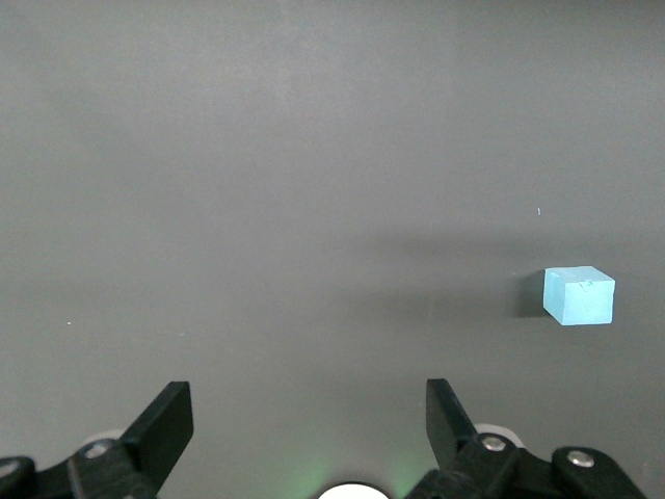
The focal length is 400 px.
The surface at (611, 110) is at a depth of 48.9 centimeters.
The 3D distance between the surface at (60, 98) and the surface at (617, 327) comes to 83.4 centimeters.
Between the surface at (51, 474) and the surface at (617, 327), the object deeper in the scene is the surface at (617, 327).
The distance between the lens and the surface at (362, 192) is 54.3 centimeters.
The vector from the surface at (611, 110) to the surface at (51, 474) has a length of 61.0 centimeters.
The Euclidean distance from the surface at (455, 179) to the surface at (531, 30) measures 19.1 centimeters.
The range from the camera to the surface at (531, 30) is 47.2 centimeters.
